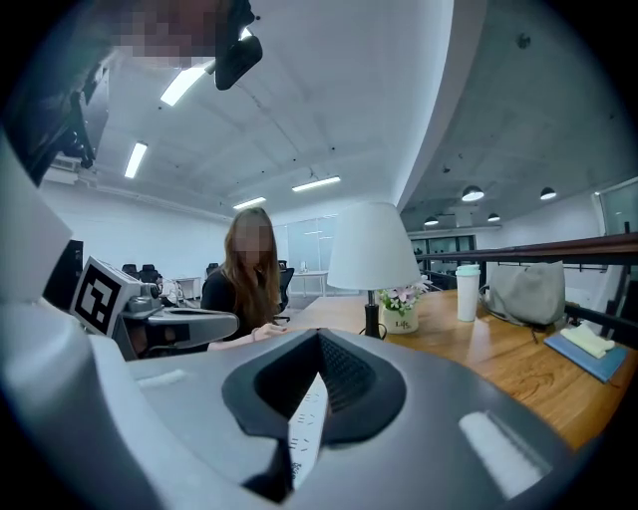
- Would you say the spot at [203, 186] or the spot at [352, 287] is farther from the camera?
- the spot at [203, 186]
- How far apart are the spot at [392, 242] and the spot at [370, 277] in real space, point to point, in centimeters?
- 8 cm
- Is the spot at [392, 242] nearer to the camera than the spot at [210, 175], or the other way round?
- the spot at [392, 242]
